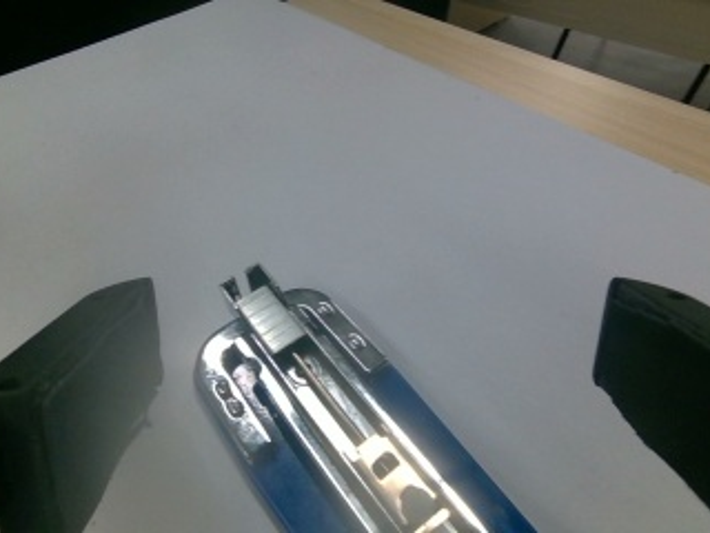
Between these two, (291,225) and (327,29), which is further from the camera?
(327,29)

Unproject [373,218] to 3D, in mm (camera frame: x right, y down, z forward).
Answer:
(8, -22, 222)

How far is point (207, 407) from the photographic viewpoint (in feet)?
0.538

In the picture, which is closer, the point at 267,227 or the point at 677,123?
the point at 267,227

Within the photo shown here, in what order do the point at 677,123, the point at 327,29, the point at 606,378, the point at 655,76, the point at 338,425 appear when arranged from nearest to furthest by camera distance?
the point at 606,378 → the point at 338,425 → the point at 677,123 → the point at 327,29 → the point at 655,76

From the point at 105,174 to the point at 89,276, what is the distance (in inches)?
3.08

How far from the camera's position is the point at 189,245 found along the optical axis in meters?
0.218

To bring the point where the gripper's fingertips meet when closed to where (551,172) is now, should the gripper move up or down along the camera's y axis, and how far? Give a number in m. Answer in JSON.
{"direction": "up", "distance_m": 0.052}

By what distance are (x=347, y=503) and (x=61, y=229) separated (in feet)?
0.643

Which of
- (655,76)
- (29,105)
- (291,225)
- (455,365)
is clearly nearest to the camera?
(455,365)

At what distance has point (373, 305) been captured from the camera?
19.0 centimetres

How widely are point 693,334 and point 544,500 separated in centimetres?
8.7

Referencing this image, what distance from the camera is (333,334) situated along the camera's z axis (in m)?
0.161

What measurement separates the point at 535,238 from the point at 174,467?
0.539ft

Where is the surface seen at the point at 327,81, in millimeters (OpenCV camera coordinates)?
(-18, -120, 312)

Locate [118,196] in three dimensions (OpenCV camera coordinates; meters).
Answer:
(-0.124, -0.037, 0.246)

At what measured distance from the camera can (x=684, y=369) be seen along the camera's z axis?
7.5 cm

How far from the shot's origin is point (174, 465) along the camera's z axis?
0.151 metres

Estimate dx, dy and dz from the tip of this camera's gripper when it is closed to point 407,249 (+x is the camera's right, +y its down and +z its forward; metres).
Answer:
(0.018, -0.013, 0.096)

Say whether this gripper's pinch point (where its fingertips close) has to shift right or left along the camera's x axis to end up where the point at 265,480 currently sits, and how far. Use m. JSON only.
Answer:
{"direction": "left", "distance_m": 0.029}

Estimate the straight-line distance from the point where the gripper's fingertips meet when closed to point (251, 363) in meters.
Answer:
0.058

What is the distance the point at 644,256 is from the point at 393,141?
0.432 feet

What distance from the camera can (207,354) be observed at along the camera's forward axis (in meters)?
0.160

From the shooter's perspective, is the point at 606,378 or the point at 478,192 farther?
the point at 478,192

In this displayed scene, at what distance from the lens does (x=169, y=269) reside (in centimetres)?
20.8

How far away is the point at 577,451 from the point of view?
14.8cm

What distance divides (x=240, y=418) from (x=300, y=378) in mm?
22
